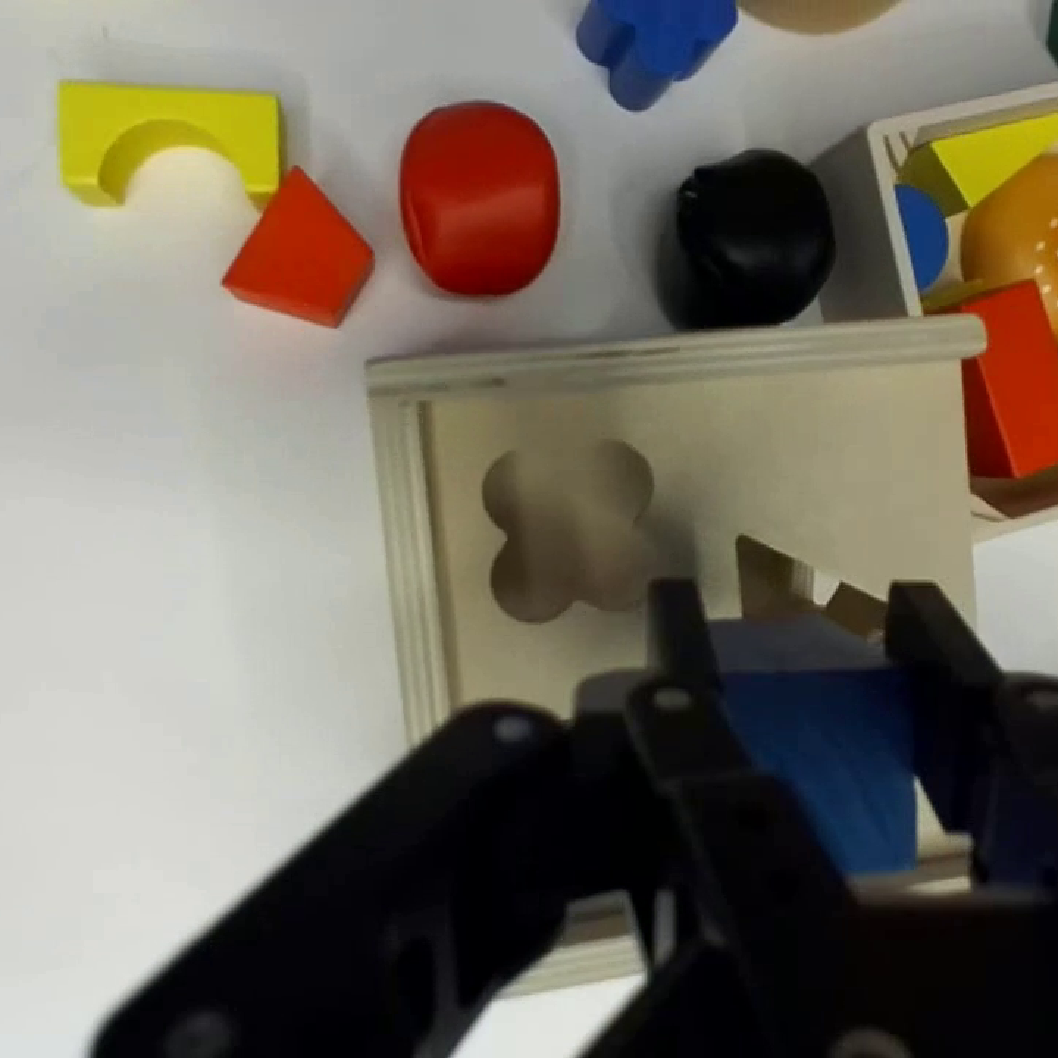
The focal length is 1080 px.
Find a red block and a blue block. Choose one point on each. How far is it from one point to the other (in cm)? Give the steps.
Red block: pixel (1020, 413), depth ≈ 35.4 cm
Blue block: pixel (817, 722), depth ≈ 15.3 cm
Offset across the image ≈ 12.7 cm
Depth offset = 35.4 − 15.3 = 20.1 cm
Straight-line distance = √(offset across the image² + depth offset²) = √(12.7² + 20.1²) = 23.8 cm
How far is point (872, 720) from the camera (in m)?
0.153
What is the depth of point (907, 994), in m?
0.076
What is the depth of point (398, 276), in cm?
35.4
